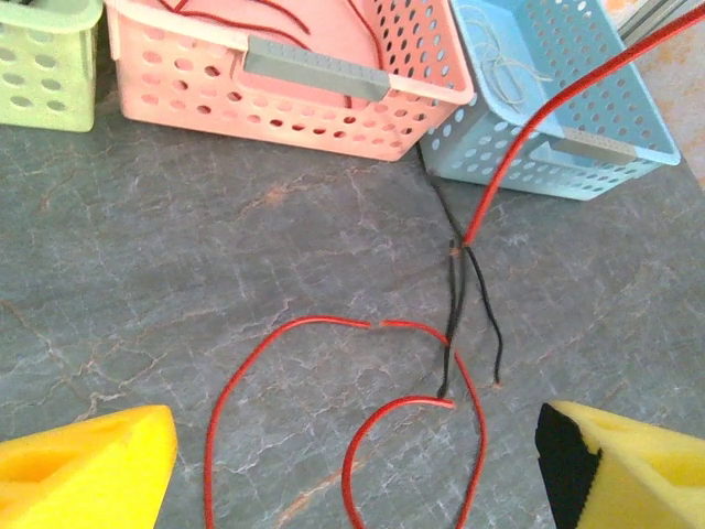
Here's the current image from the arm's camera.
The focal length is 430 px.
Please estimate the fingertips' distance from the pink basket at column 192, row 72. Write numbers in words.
Twenty centimetres.
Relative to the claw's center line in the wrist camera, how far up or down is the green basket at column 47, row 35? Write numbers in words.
Up: eight centimetres.
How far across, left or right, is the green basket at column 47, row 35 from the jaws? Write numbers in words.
Left: thirteen centimetres.
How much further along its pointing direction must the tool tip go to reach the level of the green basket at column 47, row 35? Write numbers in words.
Thirteen centimetres.
